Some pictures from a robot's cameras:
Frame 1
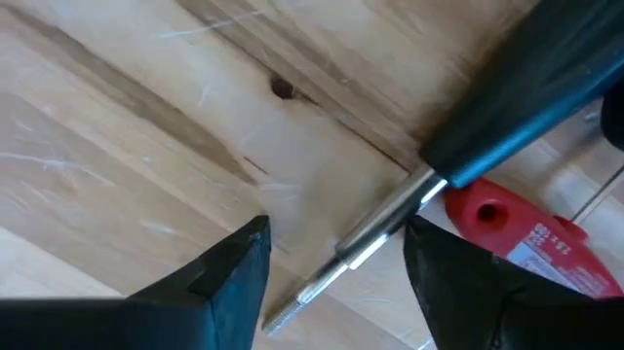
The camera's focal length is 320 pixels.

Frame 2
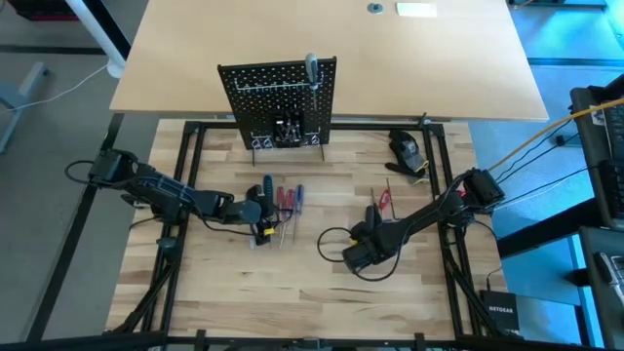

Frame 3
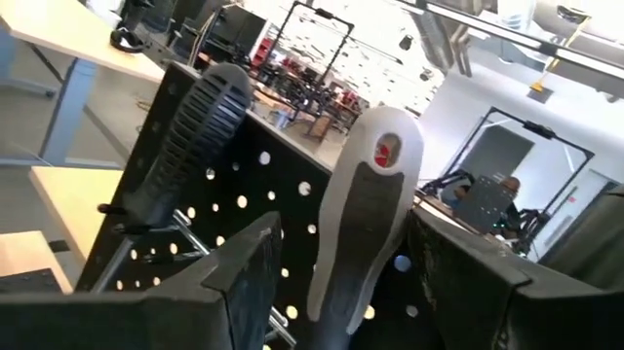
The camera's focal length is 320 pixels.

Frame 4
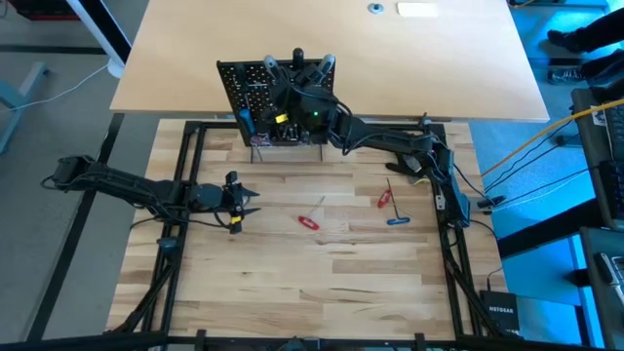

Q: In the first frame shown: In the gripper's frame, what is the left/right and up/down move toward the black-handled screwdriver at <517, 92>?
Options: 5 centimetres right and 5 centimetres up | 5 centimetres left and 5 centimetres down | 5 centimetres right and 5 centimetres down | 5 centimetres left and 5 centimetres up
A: 5 centimetres right and 5 centimetres up
